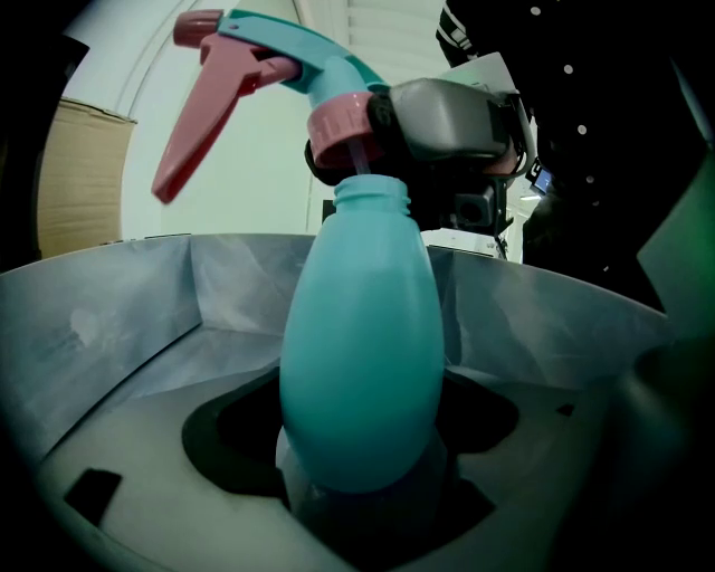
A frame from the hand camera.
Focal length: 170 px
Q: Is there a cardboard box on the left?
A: Yes, a brown cardboard box is at the left.
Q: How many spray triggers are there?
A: There is one spray trigger.
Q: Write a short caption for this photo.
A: A gripper holds a pink and teal spray nozzle above an open teal bottle.
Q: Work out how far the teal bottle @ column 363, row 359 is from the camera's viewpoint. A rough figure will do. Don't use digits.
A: five centimetres
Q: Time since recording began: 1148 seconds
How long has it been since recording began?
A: 1148 seconds
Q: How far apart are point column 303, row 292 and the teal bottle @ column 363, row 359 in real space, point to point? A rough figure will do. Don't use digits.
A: three centimetres
